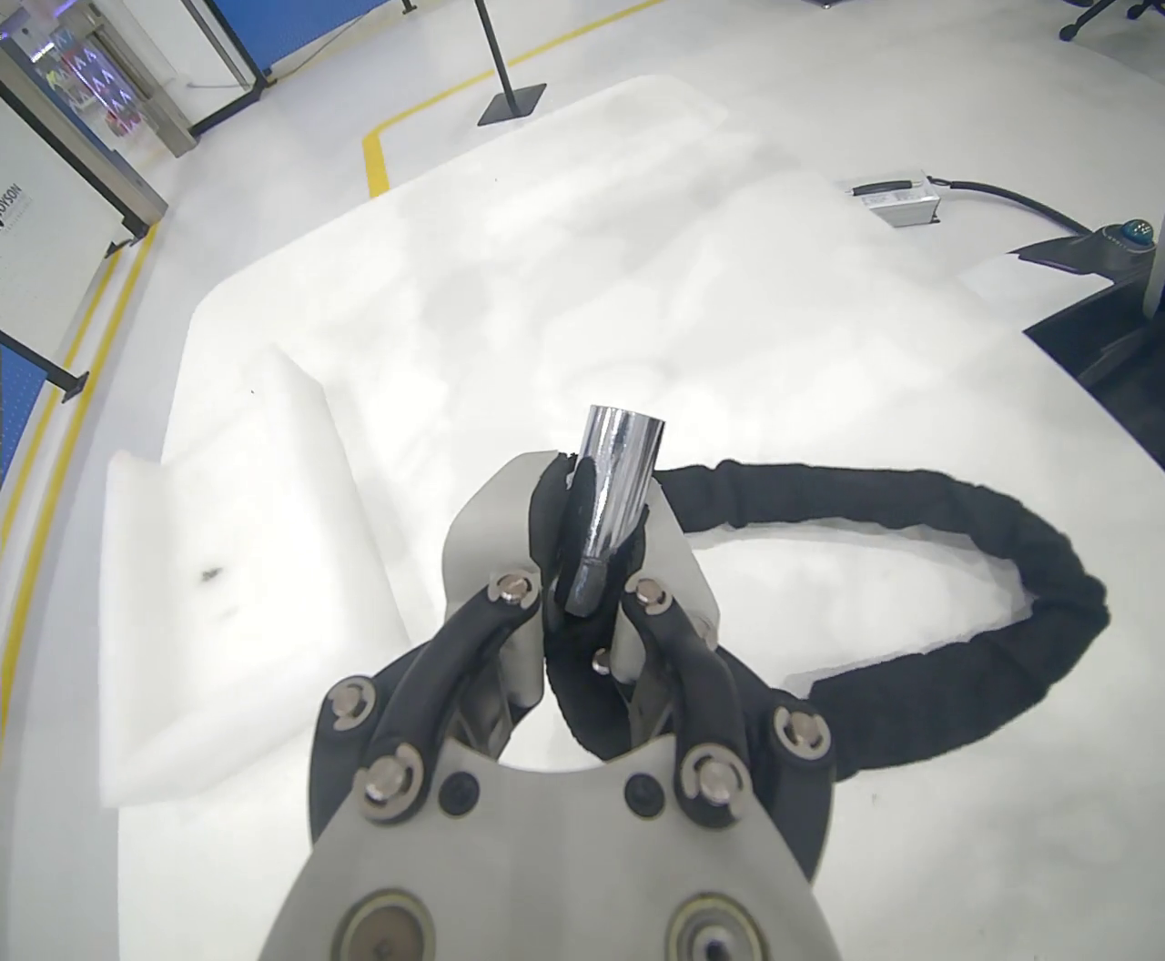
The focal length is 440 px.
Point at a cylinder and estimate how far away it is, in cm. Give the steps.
Position in the image: (621, 441)
Opposite edges: (575, 615), (628, 412)
Size in pixels = √((628 − 575)² + (615 − 412)²) = 210 px
Actual size ≈ 5.1 cm
Distance = focal length × actual size / size in pixels = 440 × 5.1 / 210 = 10.7 cm
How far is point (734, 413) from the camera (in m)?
0.251
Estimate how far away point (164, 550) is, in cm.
29.1
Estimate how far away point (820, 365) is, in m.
0.249
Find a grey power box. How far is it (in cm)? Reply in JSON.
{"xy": [899, 198], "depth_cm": 101.5}
